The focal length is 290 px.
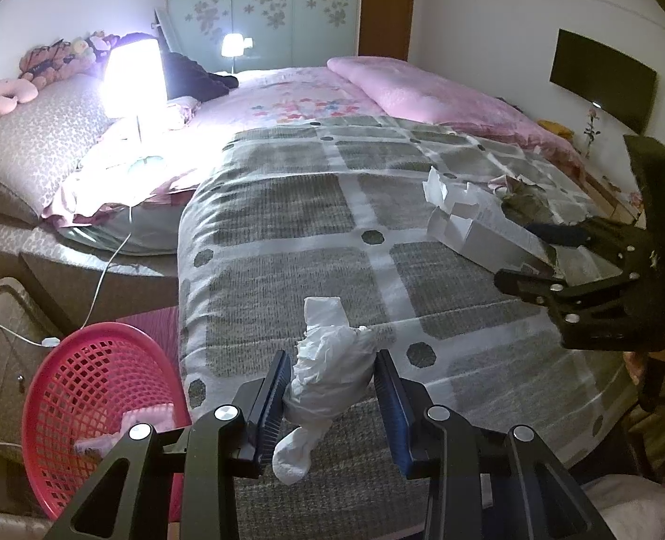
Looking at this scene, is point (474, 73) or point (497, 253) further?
point (474, 73)

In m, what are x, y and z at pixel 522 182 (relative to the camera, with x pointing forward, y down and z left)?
(0.249, -0.095, -0.198)

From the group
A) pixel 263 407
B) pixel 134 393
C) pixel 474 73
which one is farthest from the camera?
pixel 474 73

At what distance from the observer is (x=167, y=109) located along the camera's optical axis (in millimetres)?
849

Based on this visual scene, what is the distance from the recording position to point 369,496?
3.93 inches

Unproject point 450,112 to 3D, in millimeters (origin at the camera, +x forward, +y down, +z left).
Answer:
(689, -449, -330)

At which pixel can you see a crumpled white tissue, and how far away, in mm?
(330, 376), 96 mm

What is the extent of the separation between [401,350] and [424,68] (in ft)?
14.34

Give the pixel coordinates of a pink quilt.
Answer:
(424, 98)

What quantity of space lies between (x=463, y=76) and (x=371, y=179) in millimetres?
3422

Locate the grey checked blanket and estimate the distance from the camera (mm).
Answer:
[282, 210], 232 mm

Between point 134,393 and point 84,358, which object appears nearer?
point 84,358

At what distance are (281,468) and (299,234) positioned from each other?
0.520ft

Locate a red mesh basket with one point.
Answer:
(90, 399)

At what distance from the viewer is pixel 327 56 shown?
9.269 ft

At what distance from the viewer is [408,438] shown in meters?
0.07

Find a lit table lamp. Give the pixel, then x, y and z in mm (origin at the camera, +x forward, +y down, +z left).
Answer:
(134, 76), at (440, -455, 448)

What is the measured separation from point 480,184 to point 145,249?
715 mm

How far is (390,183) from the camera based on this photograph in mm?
277

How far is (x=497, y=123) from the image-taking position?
2.454ft

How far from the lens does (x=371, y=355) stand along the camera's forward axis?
107 mm

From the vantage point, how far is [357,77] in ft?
3.96
